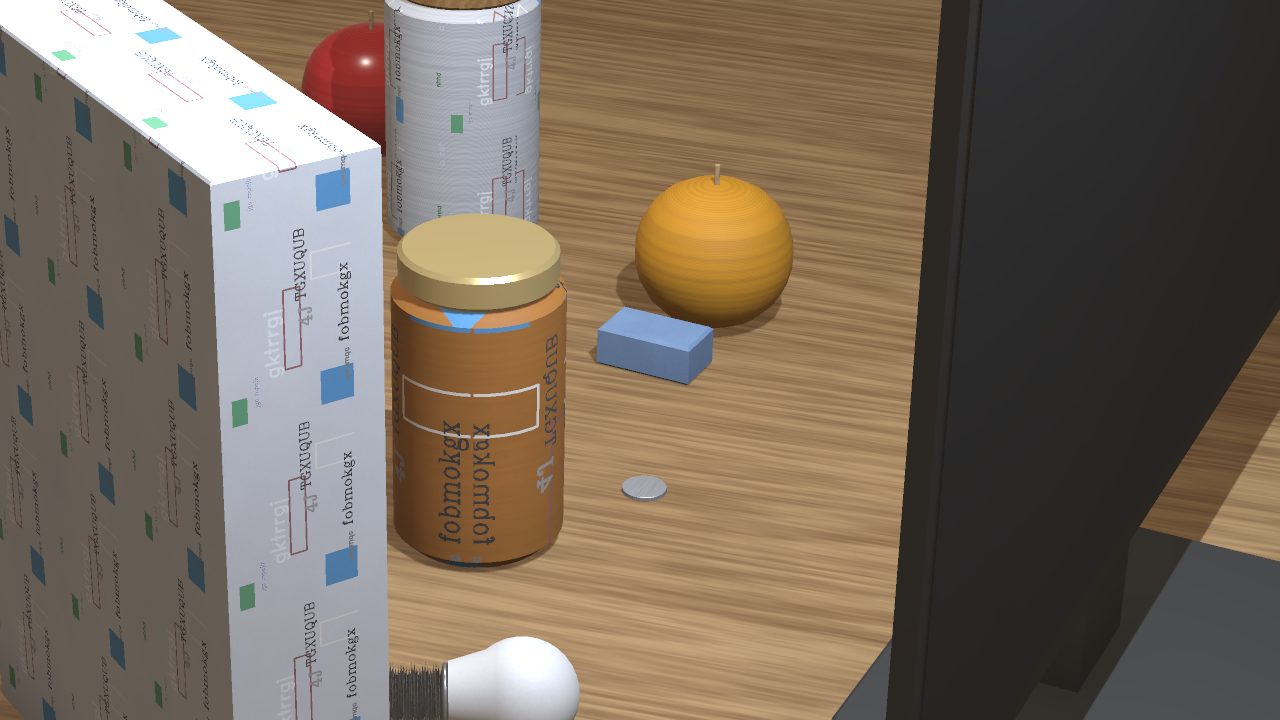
Question: What's the extra depth of point [552, 105] beyond the coin at [644, 488], in centimeters? Use a full sentence.
Answer: Along the optical axis, point [552, 105] is offset behind the coin at [644, 488] by 40 cm.

Question: The bulb at [490, 685] — depth, in centimeters? Use a full sentence.
Answer: Relative to the camera, the bulb at [490, 685] sits at a depth of 108 cm.

Question: Using depth, how far is the bulb at [490, 685] from the jar at [478, 389], in centimeters? Use a full sentence.
Answer: Taking depth into account, the bulb at [490, 685] and the jar at [478, 389] are 14 cm apart.

Question: I'd like the distance from the camera to the block at [655, 345]. Answer in centimeters. Use a full sentence.
Answer: In camera coordinates, the block at [655, 345] has a depth of 137 cm.

Question: Checking: how far is the jar at [478, 389] from my camera right now, in centimeters? Use a full sentence.
Answer: The jar at [478, 389] has a depth from the camera of 118 cm.

Question: in the picture how much farther away point [666, 385] is than point [25, 447]
Answer in centimeters. Use a full sentence.
Answer: The distance from the camera to point [666, 385] exceeds that to point [25, 447] by 34 cm.

